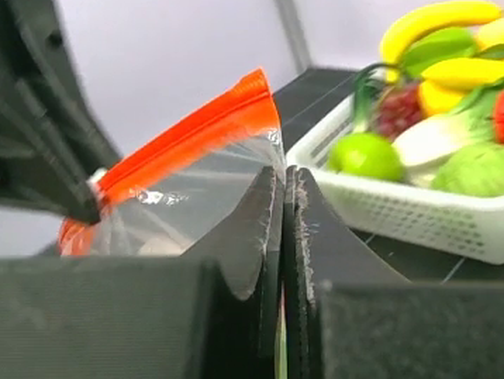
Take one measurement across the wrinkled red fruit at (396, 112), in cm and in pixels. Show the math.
Actual span ≈ 5.3 cm
Edge pixels: (375, 117), (419, 108)
Span in the image = √((419 − 375)² + (117 − 108)²) = 45 px
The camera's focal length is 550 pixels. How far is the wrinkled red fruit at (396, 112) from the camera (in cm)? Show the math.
Distance = focal length × actual span ÷ span in the image = 550 × 5.3 ÷ 45 = 64.8 cm
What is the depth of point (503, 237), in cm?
47.4
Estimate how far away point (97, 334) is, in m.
0.033
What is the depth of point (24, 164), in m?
0.225
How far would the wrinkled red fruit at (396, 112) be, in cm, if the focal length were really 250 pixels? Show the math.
Distance = focal length × actual span ÷ span in the image = 250 × 5.3 ÷ 45 = 29.4 cm
